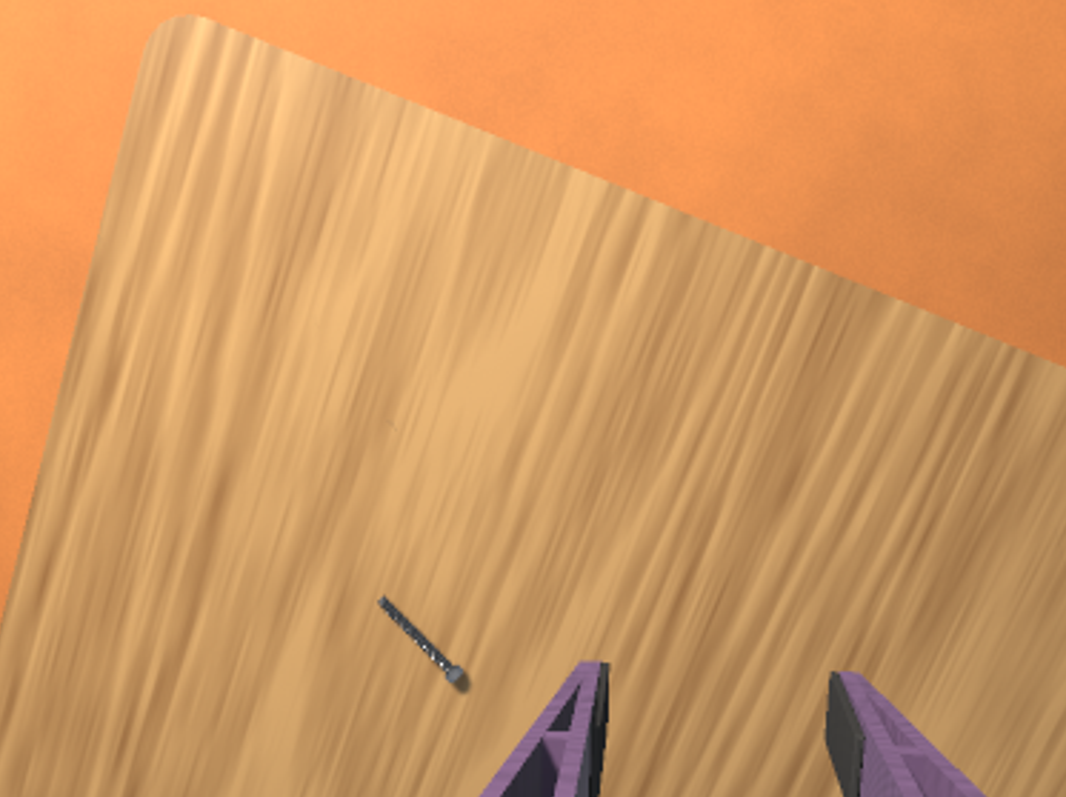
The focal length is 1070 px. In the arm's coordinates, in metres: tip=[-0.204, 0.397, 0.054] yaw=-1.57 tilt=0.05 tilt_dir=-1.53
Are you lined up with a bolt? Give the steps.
Bolt: pixel (421, 641)
Spot straight below the gripper: (676, 532)
Error right in the image ~ -0.061 m
Error up in the image ~ -0.029 m
Image right, in the arm's axes = (cos(yaw), sin(yaw)) = (cos(-1.57), sin(-1.57)) = (0.001, -1.000)
Image up, in the arm's axes = (-sin(yaw), cos(yaw)) = (1.000, 0.001)
Move = error right * image right + error up * image up = -0.061 * (0.001, -1.000) + (-0.029) * (1.000, 0.001) = (-0.029, 0.061) m
Goal = tip + move = (-0.204, 0.397) + (-0.029, 0.061) = (-0.233, 0.458) m
Distance to move = sqrt((-0.029)**2 + 0.061**2) = 0.068 m
Lined up (within 0.02 m)? 0.068 >= 0.02, so no
